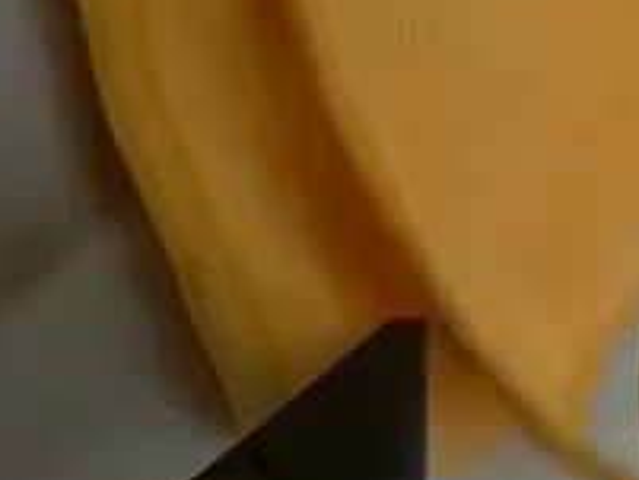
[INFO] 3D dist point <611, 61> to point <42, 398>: 9 cm
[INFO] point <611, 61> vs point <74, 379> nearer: point <74, 379>
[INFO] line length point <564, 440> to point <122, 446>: 7 cm
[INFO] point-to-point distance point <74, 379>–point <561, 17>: 8 cm
